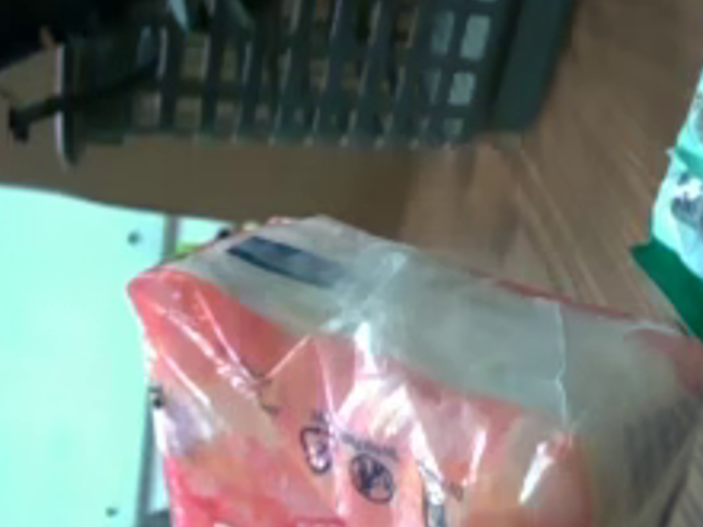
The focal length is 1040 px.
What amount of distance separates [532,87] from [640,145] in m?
0.169

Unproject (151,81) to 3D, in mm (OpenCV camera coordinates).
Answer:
(-108, -100, 605)

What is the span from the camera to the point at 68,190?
3.214 feet

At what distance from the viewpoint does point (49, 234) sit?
2701mm

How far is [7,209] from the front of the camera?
2.651 metres

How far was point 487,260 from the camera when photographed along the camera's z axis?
725 millimetres

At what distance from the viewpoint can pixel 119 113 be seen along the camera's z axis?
61.2 centimetres

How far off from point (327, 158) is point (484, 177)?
0.838 ft

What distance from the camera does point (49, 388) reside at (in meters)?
2.919

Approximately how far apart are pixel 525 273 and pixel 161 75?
0.788ft

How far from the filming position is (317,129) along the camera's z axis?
2.106ft

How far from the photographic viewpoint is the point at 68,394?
2933mm

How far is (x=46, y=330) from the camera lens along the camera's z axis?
283.0 cm

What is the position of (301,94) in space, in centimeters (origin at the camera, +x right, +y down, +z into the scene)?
(-2.6, -9.9, 62.6)

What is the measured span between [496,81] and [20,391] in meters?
2.505

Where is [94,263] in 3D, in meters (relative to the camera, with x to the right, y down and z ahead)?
(-0.636, 0.005, 2.758)
